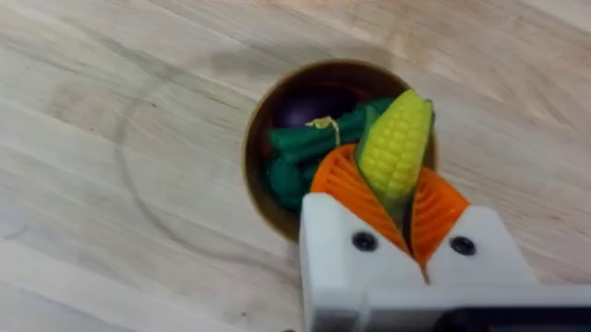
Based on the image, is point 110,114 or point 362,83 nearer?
point 362,83

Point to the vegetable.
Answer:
(396, 138)

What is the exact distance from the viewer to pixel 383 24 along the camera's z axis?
1.129 ft

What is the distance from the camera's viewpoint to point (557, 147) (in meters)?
0.34

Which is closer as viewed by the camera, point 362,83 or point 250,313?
point 362,83

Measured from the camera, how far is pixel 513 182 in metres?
0.34

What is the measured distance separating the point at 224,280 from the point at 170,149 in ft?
0.48

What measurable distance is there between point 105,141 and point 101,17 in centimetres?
13.0

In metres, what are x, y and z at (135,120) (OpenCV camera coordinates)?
(-0.166, -0.052, 0.354)

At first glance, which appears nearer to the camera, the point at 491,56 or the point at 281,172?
the point at 281,172

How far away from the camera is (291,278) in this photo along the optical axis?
346 millimetres

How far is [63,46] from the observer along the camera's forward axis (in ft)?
1.16

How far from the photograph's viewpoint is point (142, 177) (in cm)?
35.1

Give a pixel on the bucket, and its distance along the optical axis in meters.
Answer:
[258, 138], 0.276 meters

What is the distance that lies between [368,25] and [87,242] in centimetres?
36.6

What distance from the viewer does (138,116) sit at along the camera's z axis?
354 mm

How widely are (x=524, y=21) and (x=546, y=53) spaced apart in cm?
3.9

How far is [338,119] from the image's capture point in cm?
27.5

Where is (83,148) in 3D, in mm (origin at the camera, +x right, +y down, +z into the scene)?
(-219, -22, 351)
